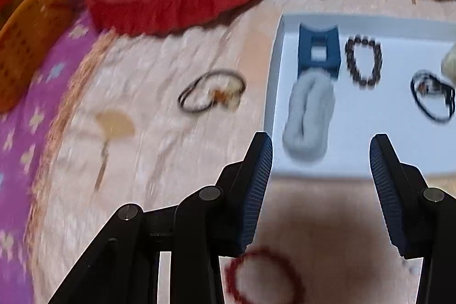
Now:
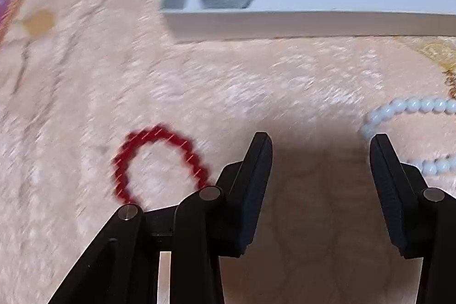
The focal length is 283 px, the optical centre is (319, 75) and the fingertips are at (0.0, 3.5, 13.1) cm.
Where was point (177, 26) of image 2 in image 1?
[274, 178]
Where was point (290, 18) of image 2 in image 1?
[360, 180]
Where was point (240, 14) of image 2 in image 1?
[324, 177]
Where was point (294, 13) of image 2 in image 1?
[364, 178]
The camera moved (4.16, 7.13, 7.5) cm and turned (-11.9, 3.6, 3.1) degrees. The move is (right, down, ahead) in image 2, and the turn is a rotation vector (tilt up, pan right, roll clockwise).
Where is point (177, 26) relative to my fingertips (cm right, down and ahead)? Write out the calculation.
Same point in image 1: (274, 178)
Lens distortion: too large to triangulate
Depth ≈ 16.3 cm
Right of the camera ≈ -9.1 cm
Down from the camera ≈ -3.1 cm
From the fingertips = (right, down, depth) − fingertips = (-9.1, -3.1, 16.3) − (0.0, 3.5, 13.1) = (-9.1, -6.6, 3.2) cm
Between the fingers? no
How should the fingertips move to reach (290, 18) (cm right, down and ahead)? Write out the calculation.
Same point in image 1: (360, 180)
Lens distortion: too large to triangulate
Depth ≈ 16.7 cm
Right of the camera = (x − centre x) × depth ÷ focal length = (290 − 319) × 16.7 ÷ 283 = -1.7 cm
Down from the camera = (y − centre y) × depth ÷ focal length = (18 − 75) × 16.7 ÷ 283 = -3.4 cm
From the fingertips = (right, down, depth) − fingertips = (-1.7, -3.4, 16.7) − (0.0, 3.5, 13.1) = (-1.7, -6.9, 3.6) cm
Between the fingers? no
